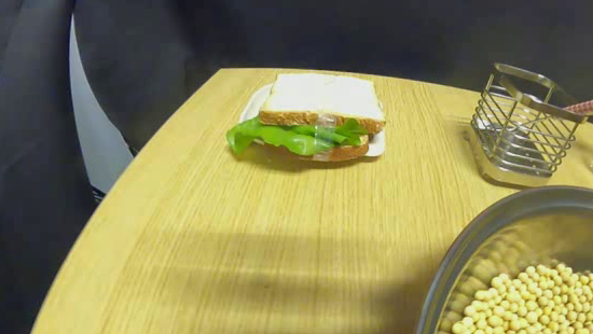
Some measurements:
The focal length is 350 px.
Comparing the sandwich at column 313, row 123 with pixel column 398, row 59, the nearer to the camera is the sandwich at column 313, row 123.
Pixel column 294, row 59 appears at a camera distance of 22.0 inches.
The z-distance from the camera to pixel column 276, row 300 is 7.0 inches.
The depth at pixel column 394, row 204 is 9.7 inches.
The distance separating pixel column 280, row 282 and the sandwich at column 313, row 123 is roughly 5.6 inches.
From the viewpoint of this photo, pixel column 551, row 72 is 17.6 inches away.
Relative to the camera, pixel column 280, row 282 sits at a depth of 7.4 inches.
Looking through the camera, pixel column 280, row 237 is about 8.6 inches away.
